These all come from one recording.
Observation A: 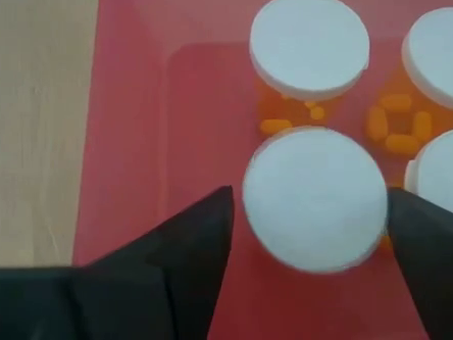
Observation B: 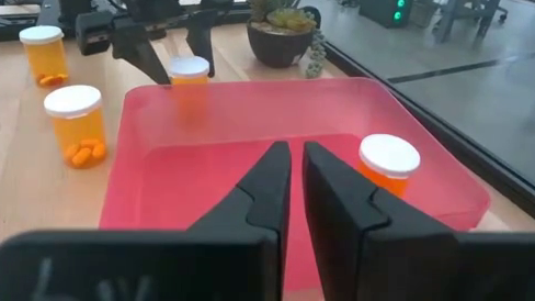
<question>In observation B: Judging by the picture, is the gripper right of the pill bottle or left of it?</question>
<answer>right</answer>
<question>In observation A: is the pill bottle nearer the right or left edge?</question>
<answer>right</answer>
